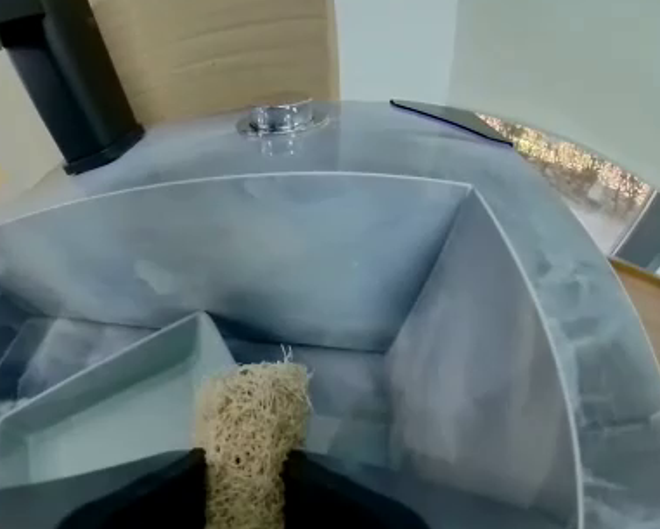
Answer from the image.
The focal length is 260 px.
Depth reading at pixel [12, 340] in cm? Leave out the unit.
15.3
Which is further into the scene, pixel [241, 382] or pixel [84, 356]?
pixel [84, 356]
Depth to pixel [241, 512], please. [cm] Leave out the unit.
6.4
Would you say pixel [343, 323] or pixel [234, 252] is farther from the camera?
pixel [343, 323]
